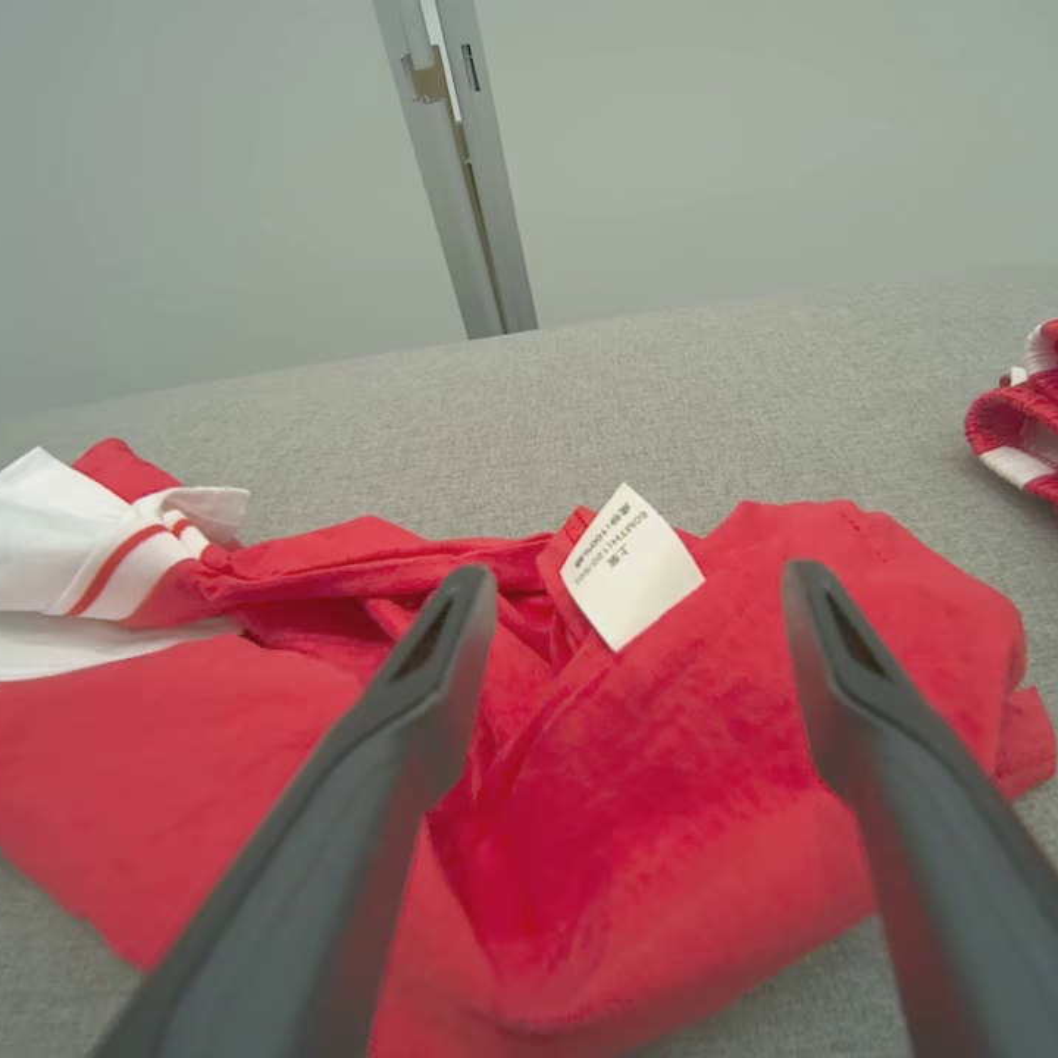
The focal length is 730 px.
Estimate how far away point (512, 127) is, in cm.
63.6
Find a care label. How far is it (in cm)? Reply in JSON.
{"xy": [629, 570], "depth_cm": 15.4}
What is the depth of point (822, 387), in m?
0.329
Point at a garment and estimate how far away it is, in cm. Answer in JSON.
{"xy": [635, 872], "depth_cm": 12.9}
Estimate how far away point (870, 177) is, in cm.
67.2
